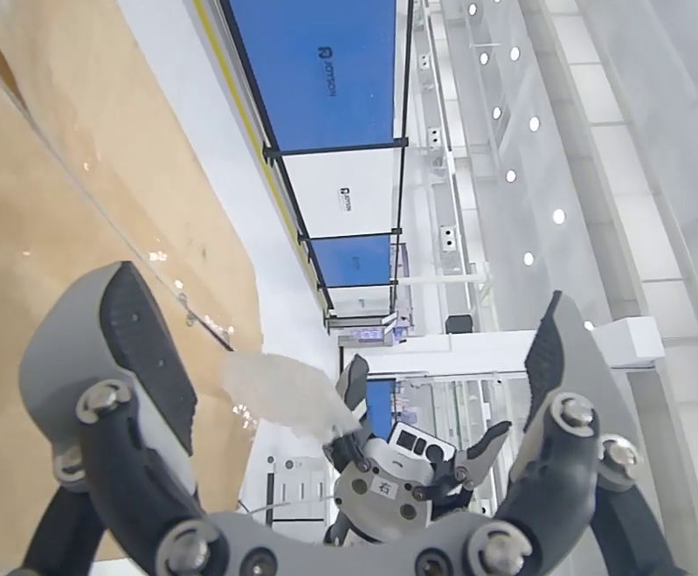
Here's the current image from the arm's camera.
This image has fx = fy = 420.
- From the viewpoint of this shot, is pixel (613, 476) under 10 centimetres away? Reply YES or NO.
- YES
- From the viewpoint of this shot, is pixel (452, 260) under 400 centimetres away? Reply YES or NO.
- NO
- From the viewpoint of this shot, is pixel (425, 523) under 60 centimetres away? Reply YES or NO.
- YES
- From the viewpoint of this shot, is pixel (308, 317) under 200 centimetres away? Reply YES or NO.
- NO
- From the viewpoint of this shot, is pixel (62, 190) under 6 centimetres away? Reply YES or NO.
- NO
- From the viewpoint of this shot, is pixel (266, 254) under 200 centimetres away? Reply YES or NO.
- NO
